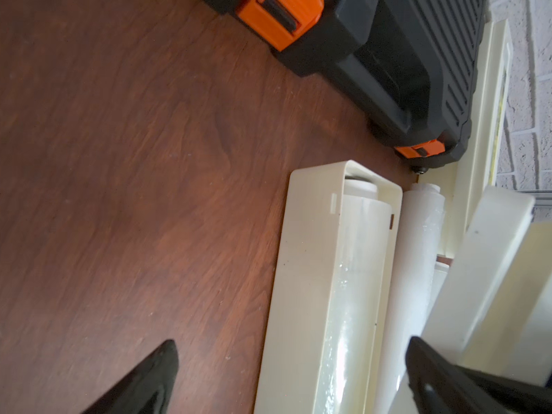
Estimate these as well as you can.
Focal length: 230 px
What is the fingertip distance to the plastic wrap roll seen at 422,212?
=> Looks like 27.7 centimeters.
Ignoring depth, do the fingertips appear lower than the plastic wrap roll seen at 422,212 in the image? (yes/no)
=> Yes.
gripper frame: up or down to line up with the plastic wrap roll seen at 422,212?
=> It's down in the gripper's frame.
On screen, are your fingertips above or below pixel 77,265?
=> In the camera image, the fingertips are below pixel 77,265.
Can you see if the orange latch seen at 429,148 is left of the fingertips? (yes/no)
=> no
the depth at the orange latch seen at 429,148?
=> 27.5 centimeters or so.
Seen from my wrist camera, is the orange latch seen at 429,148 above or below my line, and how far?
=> Offset is 2.6 centimeters up.
